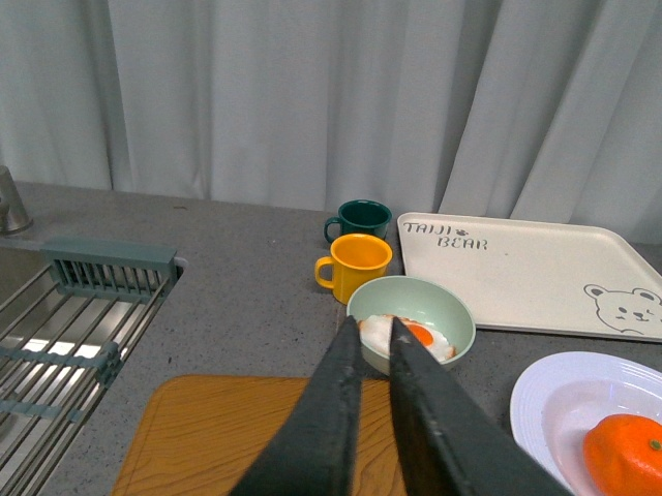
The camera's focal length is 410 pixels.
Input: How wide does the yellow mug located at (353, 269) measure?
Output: approx. 3.5 inches
